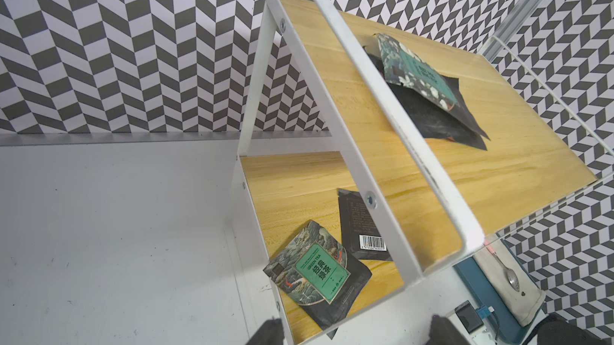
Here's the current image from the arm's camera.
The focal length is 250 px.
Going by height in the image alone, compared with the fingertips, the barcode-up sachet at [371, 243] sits higher.
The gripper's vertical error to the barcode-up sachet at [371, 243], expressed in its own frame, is 11.5 cm down.
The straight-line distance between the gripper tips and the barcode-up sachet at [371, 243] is 20.7 cm.
